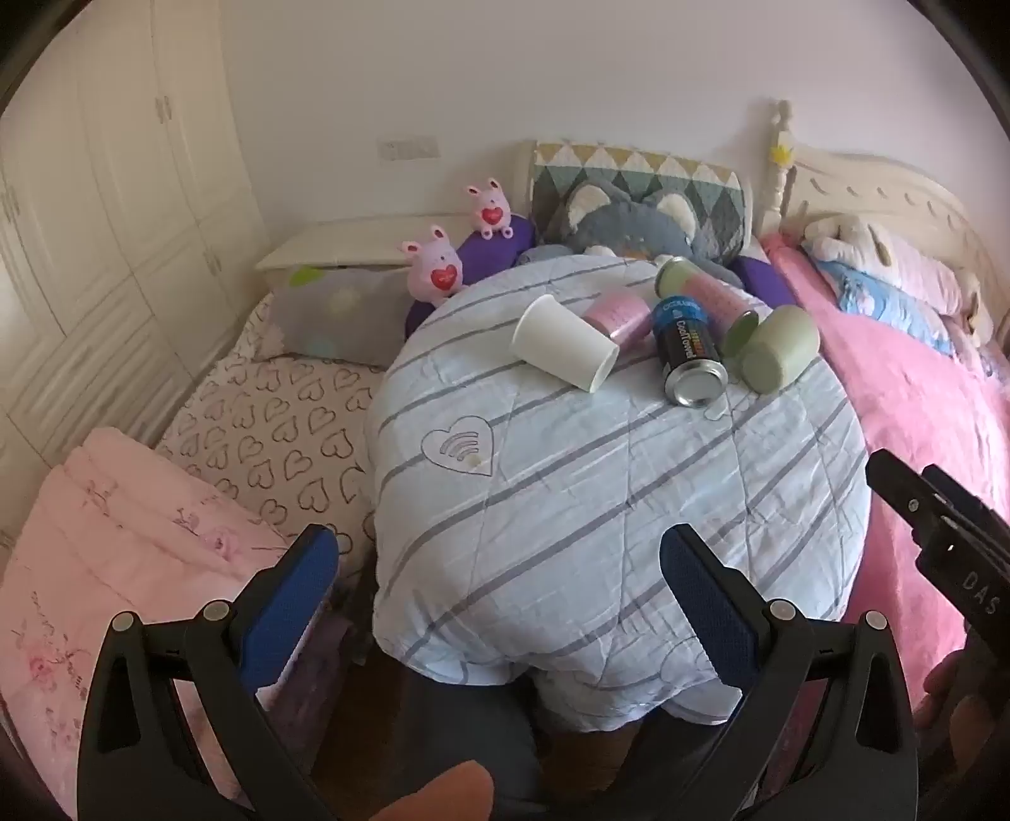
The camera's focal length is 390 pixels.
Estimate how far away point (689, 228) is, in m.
0.89
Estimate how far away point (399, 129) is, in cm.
115.0
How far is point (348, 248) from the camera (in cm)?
128.2
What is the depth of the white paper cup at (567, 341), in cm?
36.6
